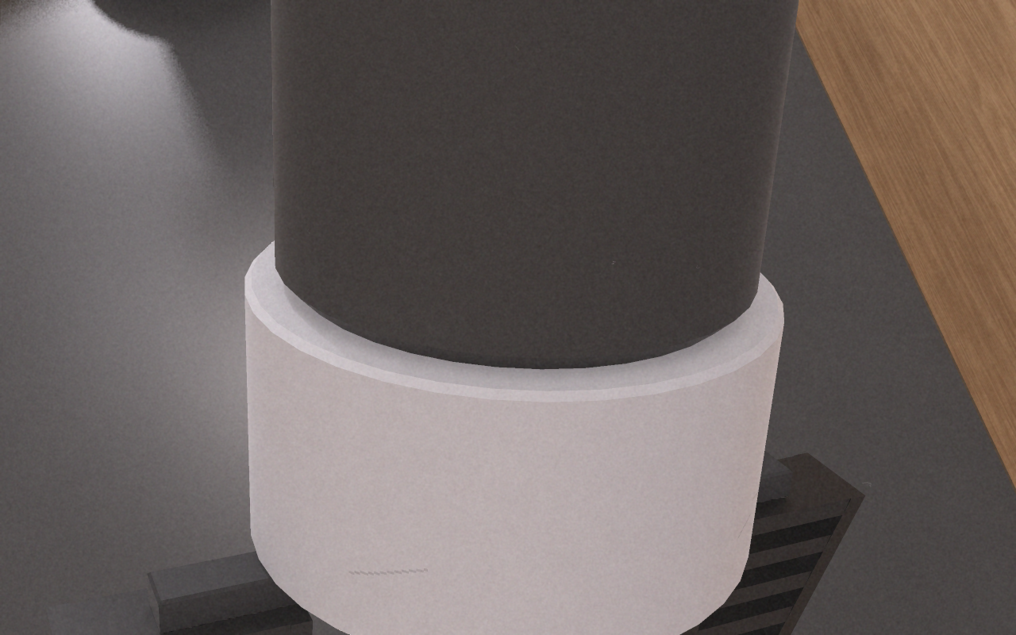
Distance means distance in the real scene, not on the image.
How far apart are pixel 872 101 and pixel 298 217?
93.3 cm

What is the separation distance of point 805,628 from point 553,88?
0.300 meters

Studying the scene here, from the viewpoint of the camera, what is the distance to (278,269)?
0.188 m

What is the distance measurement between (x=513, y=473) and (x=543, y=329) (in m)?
0.020

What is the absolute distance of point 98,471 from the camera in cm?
44.0

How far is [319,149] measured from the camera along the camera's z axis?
0.167 m

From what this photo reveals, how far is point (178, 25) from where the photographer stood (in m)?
0.570

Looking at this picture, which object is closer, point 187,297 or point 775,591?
point 775,591

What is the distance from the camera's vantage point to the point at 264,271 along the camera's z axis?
0.197 m

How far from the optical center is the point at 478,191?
158 millimetres

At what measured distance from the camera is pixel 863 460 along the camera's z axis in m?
0.444

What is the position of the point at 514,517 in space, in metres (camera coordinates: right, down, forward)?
(0.001, 0.027, 0.170)

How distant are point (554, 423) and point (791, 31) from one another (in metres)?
0.063

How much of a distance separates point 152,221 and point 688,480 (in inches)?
14.61

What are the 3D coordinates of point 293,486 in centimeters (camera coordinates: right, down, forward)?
(-3.1, 2.4, 18.4)

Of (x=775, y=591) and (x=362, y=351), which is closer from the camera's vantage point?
(x=362, y=351)

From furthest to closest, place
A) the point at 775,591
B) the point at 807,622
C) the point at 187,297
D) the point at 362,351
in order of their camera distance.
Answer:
the point at 187,297 > the point at 807,622 > the point at 775,591 > the point at 362,351

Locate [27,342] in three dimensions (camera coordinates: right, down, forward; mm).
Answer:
(-177, 9, 470)

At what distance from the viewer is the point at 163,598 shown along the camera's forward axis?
192mm

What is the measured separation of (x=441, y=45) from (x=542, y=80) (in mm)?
13

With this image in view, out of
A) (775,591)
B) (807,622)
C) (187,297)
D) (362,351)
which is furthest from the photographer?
(187,297)

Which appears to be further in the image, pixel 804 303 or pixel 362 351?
pixel 804 303

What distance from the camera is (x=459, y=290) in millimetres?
163
